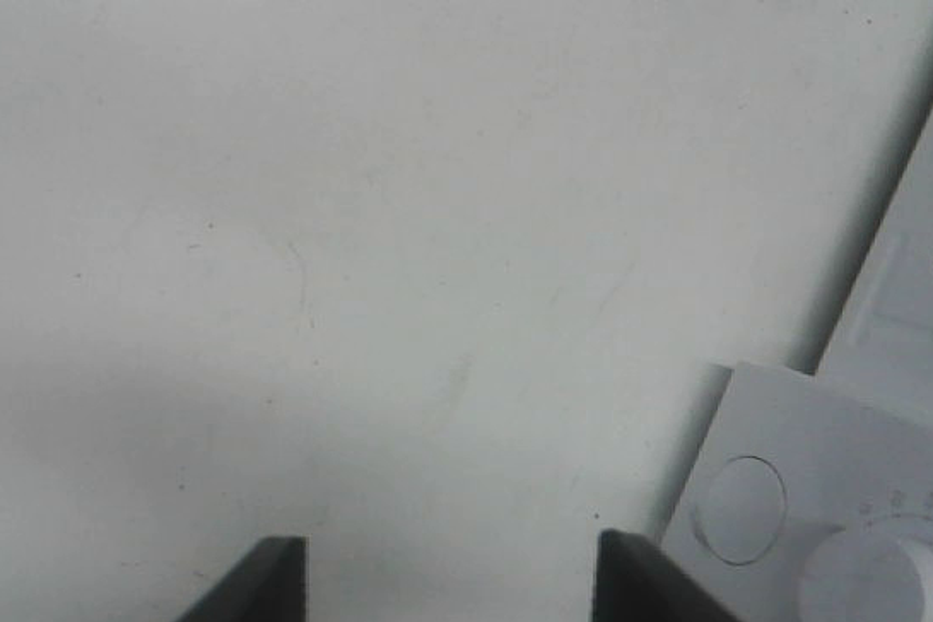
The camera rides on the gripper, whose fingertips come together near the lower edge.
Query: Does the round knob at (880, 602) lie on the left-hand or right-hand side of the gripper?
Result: right
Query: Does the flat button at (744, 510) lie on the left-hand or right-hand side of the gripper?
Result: right
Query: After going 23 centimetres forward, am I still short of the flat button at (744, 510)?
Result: no
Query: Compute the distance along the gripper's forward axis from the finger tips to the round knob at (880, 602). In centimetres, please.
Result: about 7.6 centimetres
